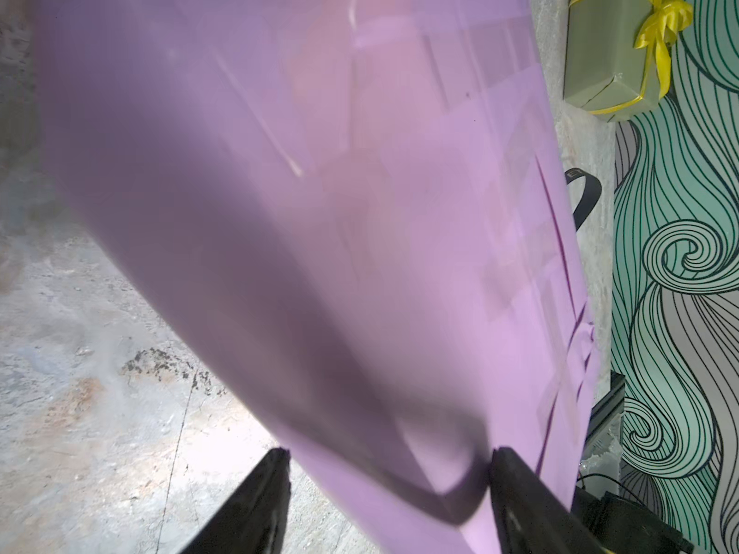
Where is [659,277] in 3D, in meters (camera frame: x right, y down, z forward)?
(0.520, 0.001, 0.521)

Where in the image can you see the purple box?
[336,192]

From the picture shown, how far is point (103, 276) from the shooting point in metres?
0.17

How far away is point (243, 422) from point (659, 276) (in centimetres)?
68.3

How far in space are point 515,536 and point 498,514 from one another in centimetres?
1.1

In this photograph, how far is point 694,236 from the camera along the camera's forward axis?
1.561 ft

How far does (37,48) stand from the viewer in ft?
0.49

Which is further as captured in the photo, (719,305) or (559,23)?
(719,305)

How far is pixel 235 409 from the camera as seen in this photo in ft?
0.68

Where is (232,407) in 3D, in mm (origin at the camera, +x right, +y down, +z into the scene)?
(-88, 79, 205)

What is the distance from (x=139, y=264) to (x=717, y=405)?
80.7 cm

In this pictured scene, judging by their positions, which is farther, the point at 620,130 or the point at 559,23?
the point at 620,130

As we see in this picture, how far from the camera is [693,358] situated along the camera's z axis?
19.81 inches

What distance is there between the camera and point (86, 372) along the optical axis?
168 millimetres

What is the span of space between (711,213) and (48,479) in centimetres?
78.1

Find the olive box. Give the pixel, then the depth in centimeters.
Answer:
(609, 57), 33.4 centimeters

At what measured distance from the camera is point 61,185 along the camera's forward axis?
0.16 meters

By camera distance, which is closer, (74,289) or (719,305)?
(74,289)

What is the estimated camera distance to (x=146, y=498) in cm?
18.4
